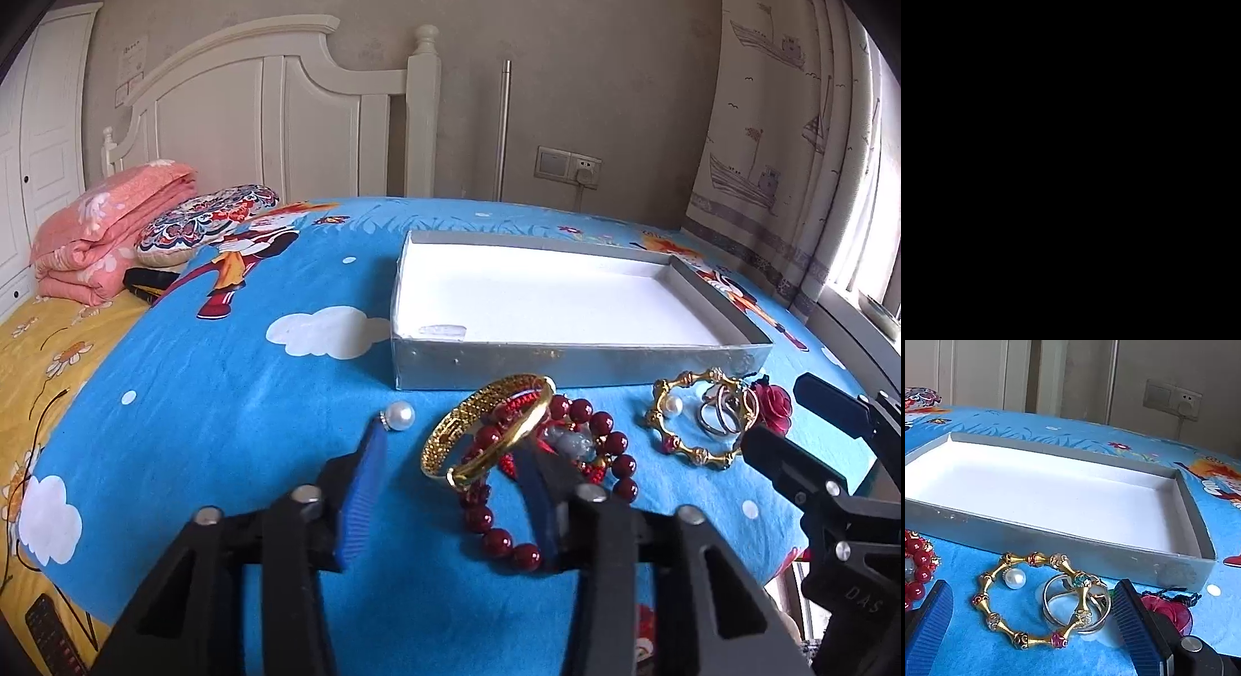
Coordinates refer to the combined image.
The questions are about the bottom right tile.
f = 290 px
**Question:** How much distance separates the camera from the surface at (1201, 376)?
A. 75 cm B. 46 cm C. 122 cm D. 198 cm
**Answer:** A. 75 cm

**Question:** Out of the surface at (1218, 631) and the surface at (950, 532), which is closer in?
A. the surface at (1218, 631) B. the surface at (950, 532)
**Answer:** A. the surface at (1218, 631)

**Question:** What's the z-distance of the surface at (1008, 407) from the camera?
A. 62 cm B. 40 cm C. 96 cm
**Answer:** C. 96 cm

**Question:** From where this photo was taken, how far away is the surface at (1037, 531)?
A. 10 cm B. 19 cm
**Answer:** B. 19 cm

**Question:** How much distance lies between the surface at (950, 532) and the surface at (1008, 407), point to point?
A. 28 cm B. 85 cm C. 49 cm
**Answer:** B. 85 cm

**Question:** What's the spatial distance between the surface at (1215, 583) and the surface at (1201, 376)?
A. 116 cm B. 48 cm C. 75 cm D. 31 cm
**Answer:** C. 75 cm

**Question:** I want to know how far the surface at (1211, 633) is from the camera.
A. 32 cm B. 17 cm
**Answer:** B. 17 cm

